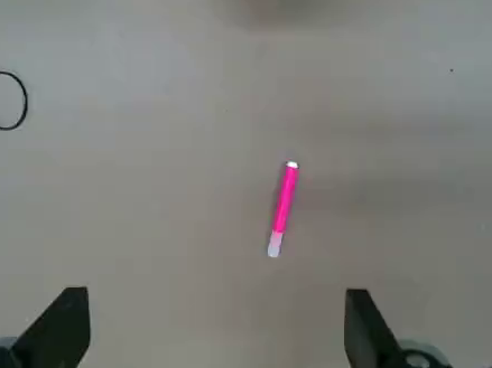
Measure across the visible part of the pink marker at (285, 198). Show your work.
Real size ≈ 13.4 cm
Opposite edges: (273, 256), (293, 161)
Size in pixels = √((293 - 273)² + (256 - 161)²) = 97 px
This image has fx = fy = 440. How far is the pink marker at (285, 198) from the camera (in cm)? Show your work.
Distance = focal length · real size / size in pixels = 440 · 13.4 / 97 = 60.8 cm
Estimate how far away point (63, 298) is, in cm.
12.7
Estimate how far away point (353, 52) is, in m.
0.565
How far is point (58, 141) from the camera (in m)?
0.579
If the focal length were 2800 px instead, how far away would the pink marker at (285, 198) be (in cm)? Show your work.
Distance = focal length · real size / size in pixels = 2800 · 13.4 / 97 = 386.8 cm
